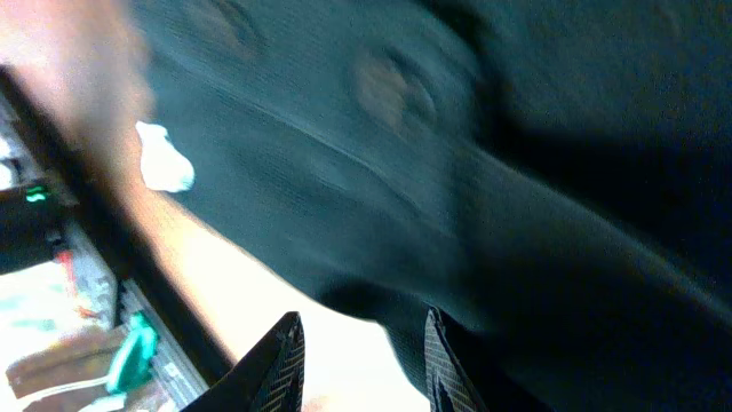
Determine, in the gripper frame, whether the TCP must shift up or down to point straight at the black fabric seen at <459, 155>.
up

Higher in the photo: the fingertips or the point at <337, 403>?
the fingertips

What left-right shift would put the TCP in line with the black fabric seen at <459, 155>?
right by 0.028 m

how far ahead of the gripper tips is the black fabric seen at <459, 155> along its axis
approx. 0.032 m

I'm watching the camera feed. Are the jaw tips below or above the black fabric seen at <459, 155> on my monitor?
below

